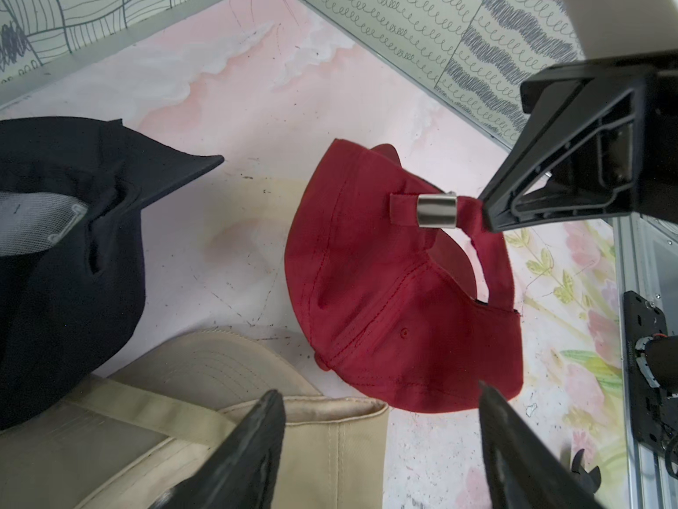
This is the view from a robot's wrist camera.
<question>Reading the image line by line, starting at the top like a page of text, which of the red cap at (397, 324) or the silver buckle at (435, 205) comes later?
A) the red cap
B) the silver buckle</question>
<answer>A</answer>
<question>If the gripper always grabs whichever remaining object is closest to the camera, would it grab the silver buckle at (435, 205) later than the red cap at (397, 324)?
A) no
B) yes</question>
<answer>A</answer>
